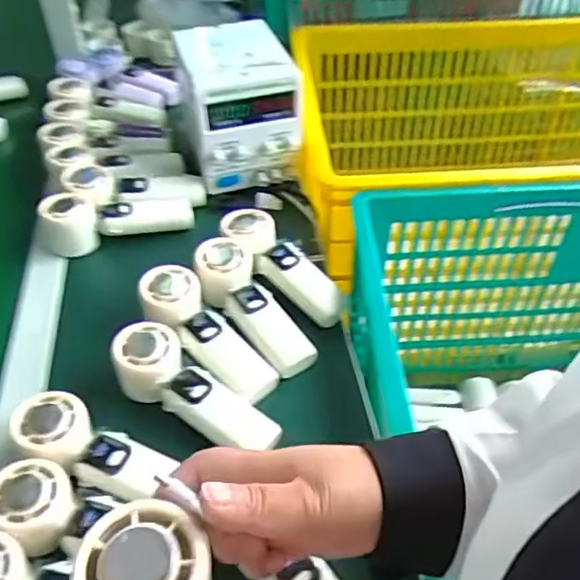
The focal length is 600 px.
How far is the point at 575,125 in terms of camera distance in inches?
46.02

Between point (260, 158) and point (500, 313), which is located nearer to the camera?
point (260, 158)

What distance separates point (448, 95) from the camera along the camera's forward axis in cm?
111.6

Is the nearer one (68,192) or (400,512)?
(400,512)

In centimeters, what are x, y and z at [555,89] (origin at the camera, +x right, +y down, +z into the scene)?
(49.8, -37.7, 112.9)

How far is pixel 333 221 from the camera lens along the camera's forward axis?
74.1 centimetres

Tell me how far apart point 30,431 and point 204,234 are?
1.101 ft

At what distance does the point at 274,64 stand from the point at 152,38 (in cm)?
43.7

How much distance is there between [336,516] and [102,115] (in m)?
0.766

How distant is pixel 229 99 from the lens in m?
0.700

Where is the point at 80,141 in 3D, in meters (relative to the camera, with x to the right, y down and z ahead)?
(-0.279, -0.198, 0.809)

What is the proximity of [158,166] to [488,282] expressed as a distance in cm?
46.1

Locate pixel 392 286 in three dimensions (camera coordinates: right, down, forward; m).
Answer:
(0.137, -0.005, 0.801)

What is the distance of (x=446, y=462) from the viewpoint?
0.305 metres

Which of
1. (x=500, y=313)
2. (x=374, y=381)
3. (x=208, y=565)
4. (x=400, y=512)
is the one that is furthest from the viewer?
(x=500, y=313)

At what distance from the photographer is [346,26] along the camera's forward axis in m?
1.003

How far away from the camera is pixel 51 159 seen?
2.512 feet

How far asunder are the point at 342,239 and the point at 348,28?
444mm

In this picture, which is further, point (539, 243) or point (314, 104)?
point (314, 104)

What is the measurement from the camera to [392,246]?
755mm

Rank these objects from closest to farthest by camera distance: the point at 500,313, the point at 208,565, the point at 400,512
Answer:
1. the point at 208,565
2. the point at 400,512
3. the point at 500,313

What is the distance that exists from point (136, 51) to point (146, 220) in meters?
0.507

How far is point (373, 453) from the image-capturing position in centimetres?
30.5
